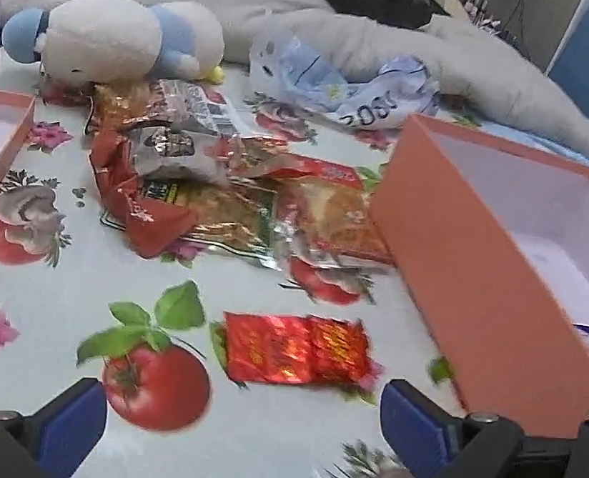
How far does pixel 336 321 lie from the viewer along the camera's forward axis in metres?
0.394

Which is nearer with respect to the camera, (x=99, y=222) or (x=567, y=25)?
(x=99, y=222)

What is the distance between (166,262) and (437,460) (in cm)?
33.7

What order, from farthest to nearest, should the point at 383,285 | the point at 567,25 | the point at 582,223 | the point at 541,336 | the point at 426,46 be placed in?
the point at 567,25, the point at 426,46, the point at 582,223, the point at 383,285, the point at 541,336

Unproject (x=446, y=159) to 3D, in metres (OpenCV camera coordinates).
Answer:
(0.132, -0.069, 0.448)

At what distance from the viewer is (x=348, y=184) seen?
598 mm

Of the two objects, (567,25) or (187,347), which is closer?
(187,347)

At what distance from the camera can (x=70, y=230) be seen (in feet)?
1.329

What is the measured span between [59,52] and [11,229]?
9.04 inches

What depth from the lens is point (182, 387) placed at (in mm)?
327

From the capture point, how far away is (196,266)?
0.422 meters

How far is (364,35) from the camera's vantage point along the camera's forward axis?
84.8 cm

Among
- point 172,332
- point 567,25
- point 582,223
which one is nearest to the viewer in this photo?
point 172,332

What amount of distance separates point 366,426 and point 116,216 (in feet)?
0.847

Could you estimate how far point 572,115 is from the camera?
1.021 m

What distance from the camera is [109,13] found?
0.515 meters

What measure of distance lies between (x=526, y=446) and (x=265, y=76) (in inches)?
25.74

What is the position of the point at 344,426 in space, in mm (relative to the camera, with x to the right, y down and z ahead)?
(35, 125, 344)

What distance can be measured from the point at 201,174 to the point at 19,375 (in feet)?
0.844

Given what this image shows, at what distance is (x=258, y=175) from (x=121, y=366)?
0.237 metres

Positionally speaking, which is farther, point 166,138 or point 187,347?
point 166,138

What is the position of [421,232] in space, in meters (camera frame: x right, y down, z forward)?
(0.115, -0.006, 0.477)

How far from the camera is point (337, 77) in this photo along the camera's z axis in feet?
2.486
